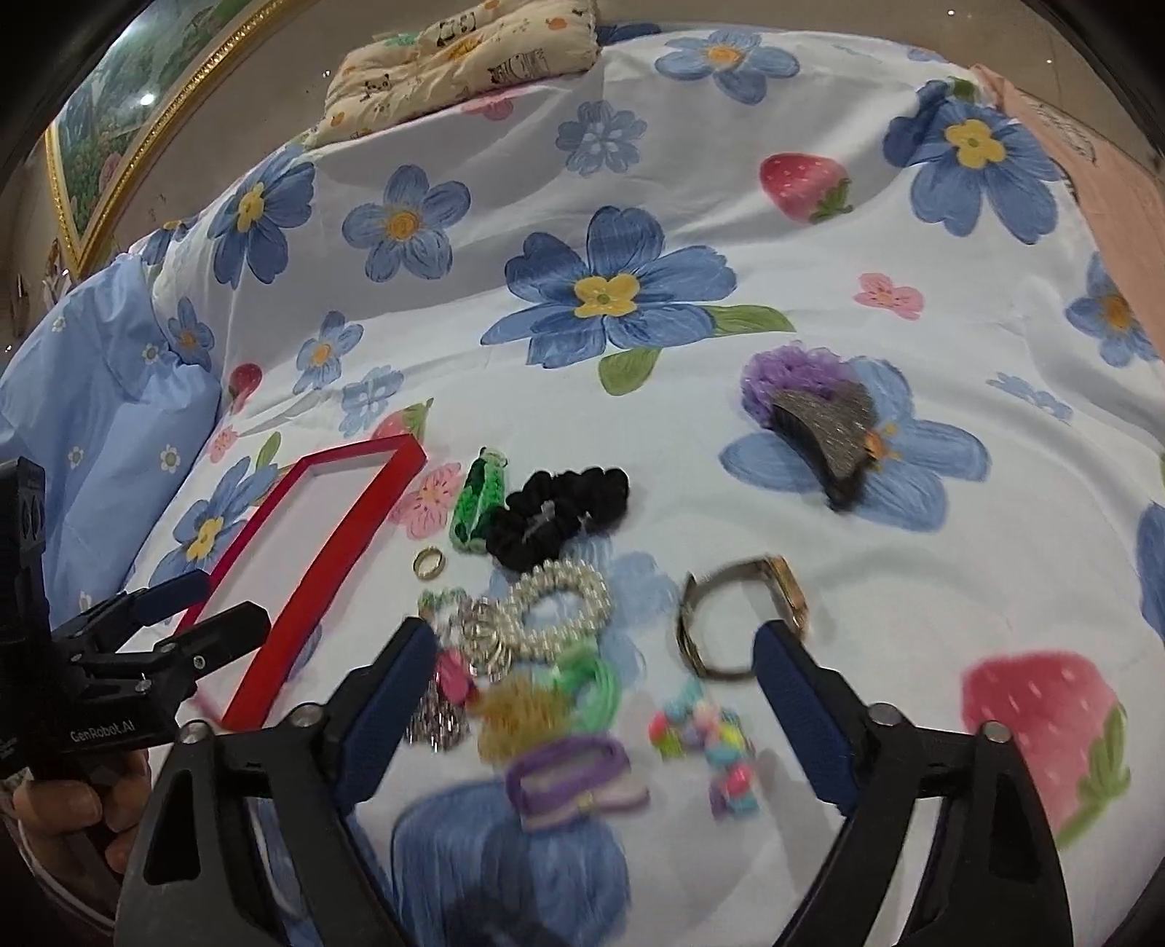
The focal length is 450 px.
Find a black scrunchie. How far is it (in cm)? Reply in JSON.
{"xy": [528, 530], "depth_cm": 25.9}
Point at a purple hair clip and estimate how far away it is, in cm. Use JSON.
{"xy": [572, 777], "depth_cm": 14.6}
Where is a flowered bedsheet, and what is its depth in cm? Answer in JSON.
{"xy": [555, 274], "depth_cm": 49.9}
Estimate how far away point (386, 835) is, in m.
0.130
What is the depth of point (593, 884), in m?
0.109
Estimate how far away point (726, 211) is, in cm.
43.3
